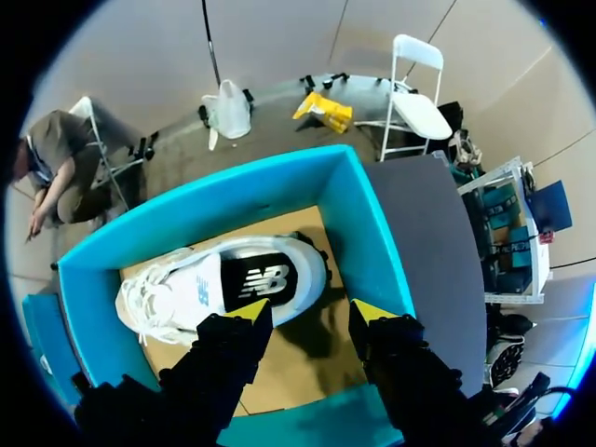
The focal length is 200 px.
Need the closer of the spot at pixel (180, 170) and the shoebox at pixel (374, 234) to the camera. The shoebox at pixel (374, 234).
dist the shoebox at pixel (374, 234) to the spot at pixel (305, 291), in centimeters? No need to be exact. 7 centimeters.
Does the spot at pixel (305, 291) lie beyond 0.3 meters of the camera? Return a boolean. False
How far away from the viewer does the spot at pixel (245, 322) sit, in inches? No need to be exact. 3 inches.
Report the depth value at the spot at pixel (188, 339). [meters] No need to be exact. 0.12 meters.
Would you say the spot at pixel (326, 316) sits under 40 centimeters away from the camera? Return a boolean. True
